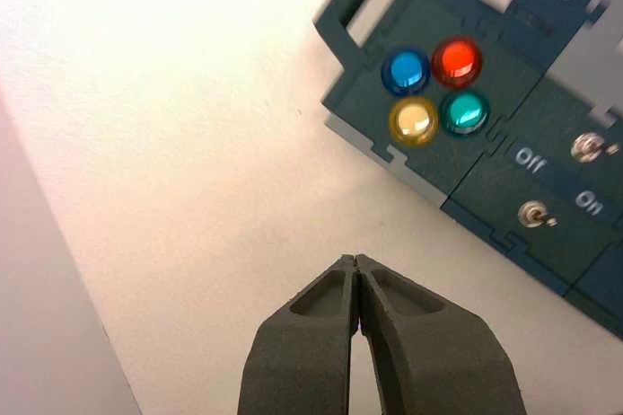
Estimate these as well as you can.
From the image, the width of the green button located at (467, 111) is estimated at 2.3 cm.
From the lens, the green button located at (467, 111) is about 24.4 cm away.
